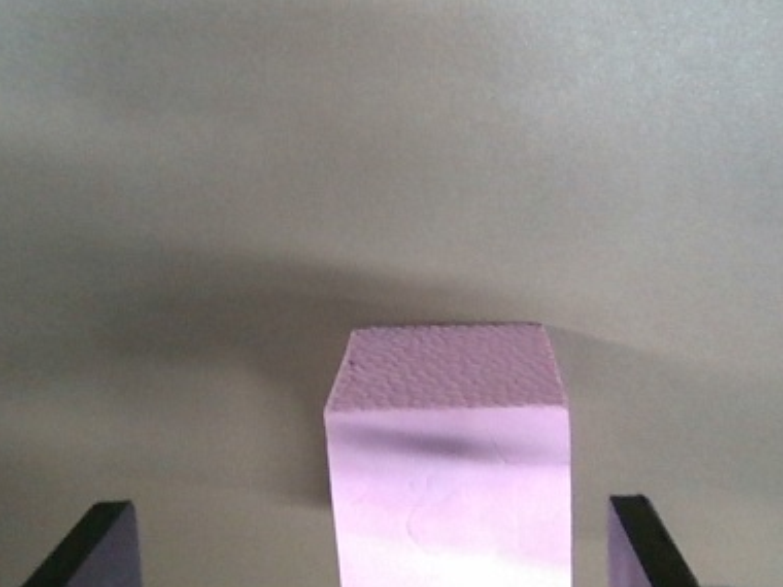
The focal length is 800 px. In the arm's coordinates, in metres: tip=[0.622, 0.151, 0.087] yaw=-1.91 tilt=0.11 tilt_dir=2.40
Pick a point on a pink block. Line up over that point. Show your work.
Pink block: at (448, 419)
Spot straight below the gripper: (387, 434)
Error right in the picture ≈ 0.015 m
Error up in the picture ≈ 0.003 m
Picture right, in the arm's axes = (cos(yaw), sin(yaw)) = (cos(-1.91), sin(-1.91)) = (-0.333, -0.943)
Picture up, in the arm's axes = (-sin(yaw), cos(yaw)) = (0.943, -0.333)
Move = error right × picture right + error up × picture up = 0.015 × (-0.333, -0.943) + 0.003 × (0.943, -0.333) = (-0.002, -0.015) m
Target = tip + move = (0.622, 0.151) + (-0.002, -0.015) = (0.620, 0.136) m
Distance to move = √((-0.002)² + (-0.015)²) = 0.015 m
Lined up already (within 0.02 m)? 0.015 < 0.02, so yes
